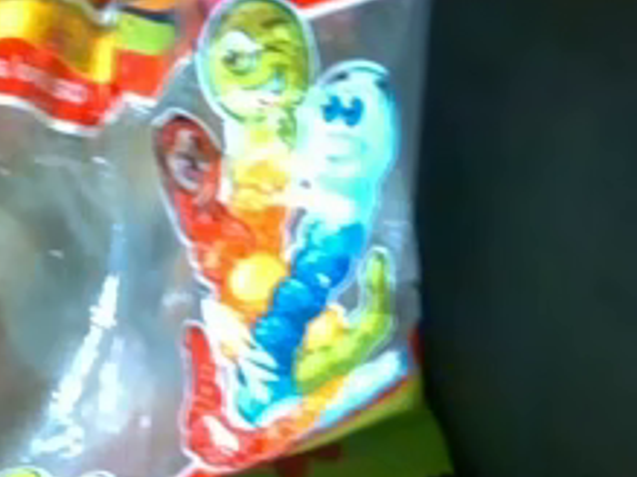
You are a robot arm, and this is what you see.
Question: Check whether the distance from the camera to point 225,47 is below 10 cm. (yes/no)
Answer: No

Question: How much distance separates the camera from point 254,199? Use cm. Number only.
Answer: 14.0

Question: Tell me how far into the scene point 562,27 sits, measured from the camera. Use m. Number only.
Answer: 0.138

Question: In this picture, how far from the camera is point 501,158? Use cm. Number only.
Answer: 15.8

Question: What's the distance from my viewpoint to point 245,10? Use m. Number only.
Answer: 0.132

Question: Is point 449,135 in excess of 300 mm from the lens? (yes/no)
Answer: No

